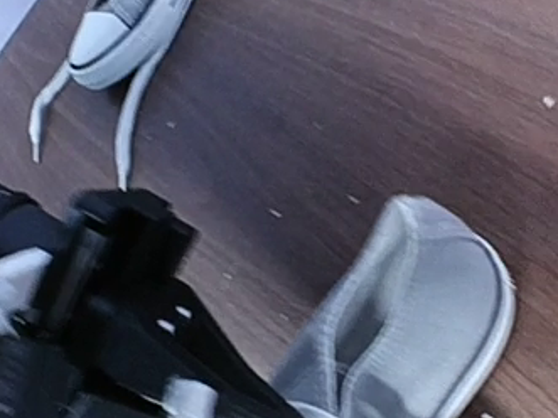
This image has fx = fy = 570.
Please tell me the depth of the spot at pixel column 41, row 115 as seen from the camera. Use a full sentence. The spot at pixel column 41, row 115 sits 49.7 cm from the camera.
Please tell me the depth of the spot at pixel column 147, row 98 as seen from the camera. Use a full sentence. The spot at pixel column 147, row 98 sits 42.4 cm from the camera.
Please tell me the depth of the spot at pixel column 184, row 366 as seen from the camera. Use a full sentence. The spot at pixel column 184, row 366 sits 17.1 cm from the camera.
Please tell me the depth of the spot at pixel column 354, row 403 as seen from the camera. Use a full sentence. The spot at pixel column 354, row 403 sits 21.5 cm from the camera.
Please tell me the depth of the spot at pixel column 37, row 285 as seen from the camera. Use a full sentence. The spot at pixel column 37, row 285 sits 16.7 cm from the camera.
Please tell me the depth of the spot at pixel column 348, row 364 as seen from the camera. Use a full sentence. The spot at pixel column 348, row 364 sits 21.3 cm from the camera.
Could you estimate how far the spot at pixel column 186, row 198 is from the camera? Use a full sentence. The z-distance from the camera to the spot at pixel column 186, row 198 is 36.4 cm.
